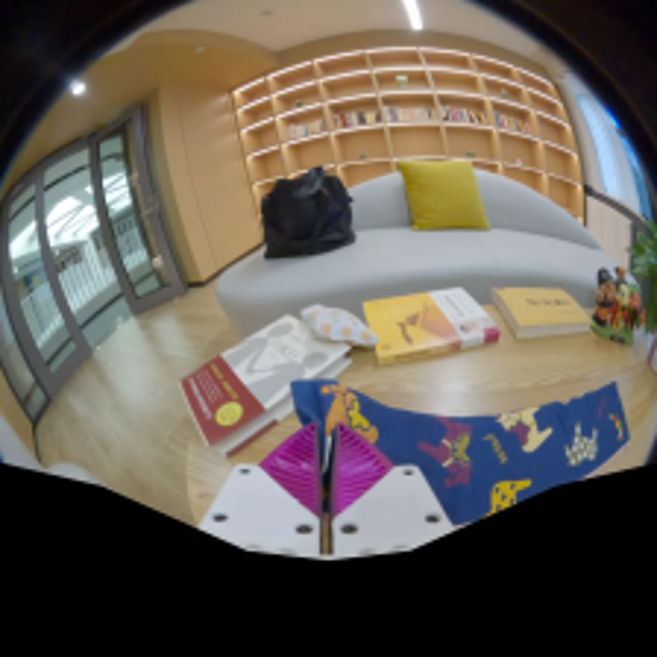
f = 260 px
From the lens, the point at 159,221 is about 174.5 centimeters away.
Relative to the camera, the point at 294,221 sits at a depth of 88.0 centimeters.
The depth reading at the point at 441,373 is 31.4 centimeters.
